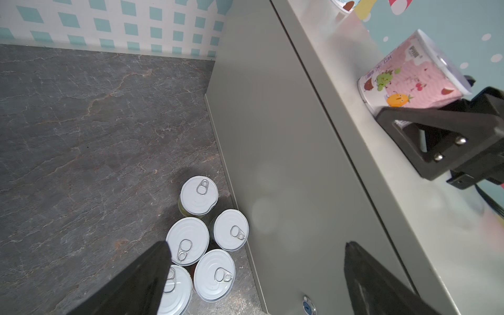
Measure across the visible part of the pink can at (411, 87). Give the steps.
True span ~ 6.4 cm
Edge pixels: (385, 56), (429, 108)
Apparent span = sqrt((429 - 385)**2 + (108 - 56)**2) = 68 px
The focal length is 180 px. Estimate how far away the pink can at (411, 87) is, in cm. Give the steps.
Distance = focal length * true span / apparent span = 180 * 6.4 / 68 = 16.9 cm
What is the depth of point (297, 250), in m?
0.26
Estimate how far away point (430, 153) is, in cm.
17.4
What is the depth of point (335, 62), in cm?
20.3
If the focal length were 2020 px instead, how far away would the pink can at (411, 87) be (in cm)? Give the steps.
Distance = focal length * true span / apparent span = 2020 * 6.4 / 68 = 190.1 cm
